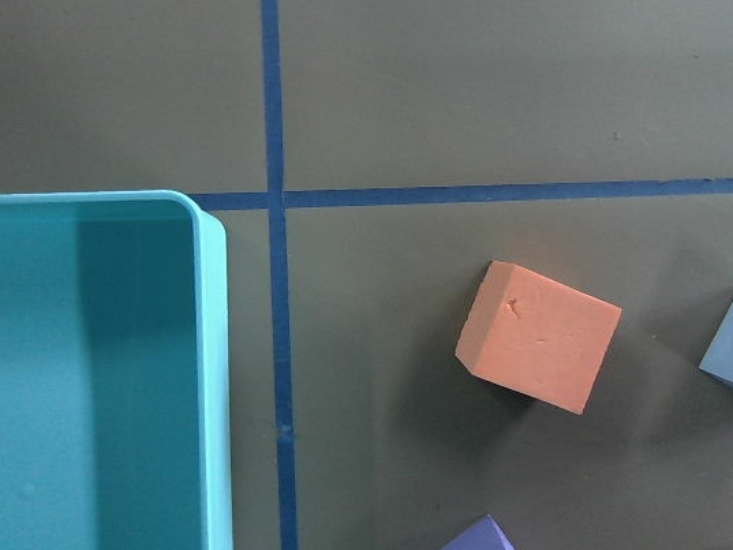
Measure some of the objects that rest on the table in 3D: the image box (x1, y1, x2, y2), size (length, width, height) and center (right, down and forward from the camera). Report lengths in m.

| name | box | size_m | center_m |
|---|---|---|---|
| orange cube | [456, 261, 621, 414] | [0.066, 0.060, 0.058] | [0.090, 0.031, 0.352] |

